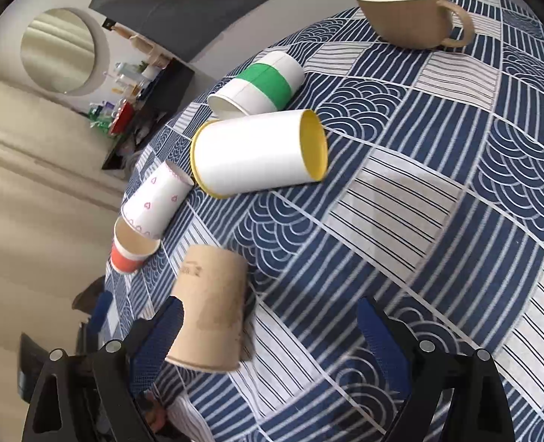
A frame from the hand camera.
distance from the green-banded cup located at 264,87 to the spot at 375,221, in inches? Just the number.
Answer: 6.2
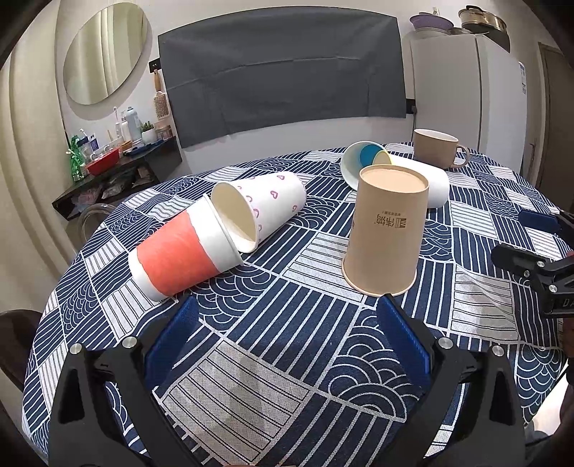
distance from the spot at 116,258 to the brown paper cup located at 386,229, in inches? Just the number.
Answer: 13.2
